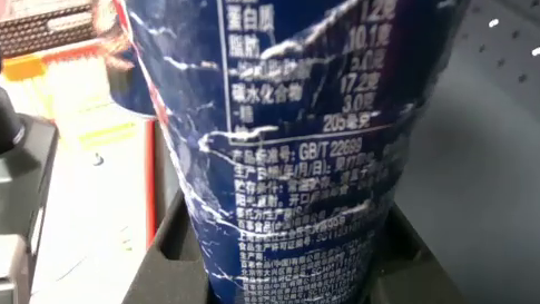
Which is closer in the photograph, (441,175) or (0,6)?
(441,175)

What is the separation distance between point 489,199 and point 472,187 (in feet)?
0.045

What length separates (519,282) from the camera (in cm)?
22.0

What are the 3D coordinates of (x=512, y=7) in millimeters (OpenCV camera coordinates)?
(203, -122, 319)

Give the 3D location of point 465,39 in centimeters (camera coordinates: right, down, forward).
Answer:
(19.2, -11.0, 37.0)

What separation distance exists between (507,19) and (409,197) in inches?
7.38

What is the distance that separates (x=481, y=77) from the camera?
1.166 feet

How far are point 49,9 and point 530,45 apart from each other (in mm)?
891

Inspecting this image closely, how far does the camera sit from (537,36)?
0.300 m

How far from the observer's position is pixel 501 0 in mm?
327

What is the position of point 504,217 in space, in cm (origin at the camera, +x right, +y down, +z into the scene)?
(15.8, 4.5, 25.3)

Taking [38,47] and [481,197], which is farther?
[38,47]

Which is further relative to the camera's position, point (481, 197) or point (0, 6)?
point (0, 6)

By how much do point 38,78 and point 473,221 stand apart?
3.135ft

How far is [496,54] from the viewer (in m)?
0.339

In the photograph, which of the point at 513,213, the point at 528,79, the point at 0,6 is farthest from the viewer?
the point at 0,6

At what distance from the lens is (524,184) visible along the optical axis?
0.897ft

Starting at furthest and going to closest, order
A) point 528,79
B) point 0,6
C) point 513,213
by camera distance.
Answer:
point 0,6 → point 528,79 → point 513,213

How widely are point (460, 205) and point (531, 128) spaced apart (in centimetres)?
11.0

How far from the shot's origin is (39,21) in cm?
80.3

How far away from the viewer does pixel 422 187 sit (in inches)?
10.83

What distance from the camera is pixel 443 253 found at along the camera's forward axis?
0.772 ft

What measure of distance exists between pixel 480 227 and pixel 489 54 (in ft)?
0.593
